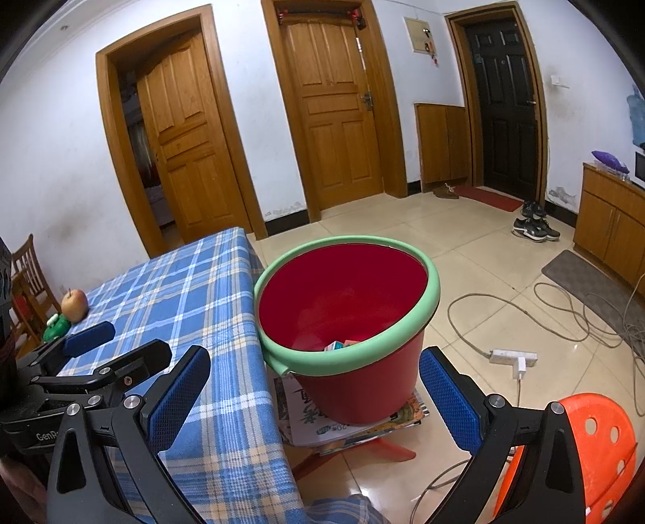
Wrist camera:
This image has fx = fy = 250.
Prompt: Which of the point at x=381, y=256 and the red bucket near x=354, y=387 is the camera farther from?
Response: the point at x=381, y=256

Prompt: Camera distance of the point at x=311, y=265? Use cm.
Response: 41.3 cm

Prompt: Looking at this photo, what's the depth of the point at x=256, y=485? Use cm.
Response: 11.4 cm

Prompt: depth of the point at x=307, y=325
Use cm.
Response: 45.1 cm

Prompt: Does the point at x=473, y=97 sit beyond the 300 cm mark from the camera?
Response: no

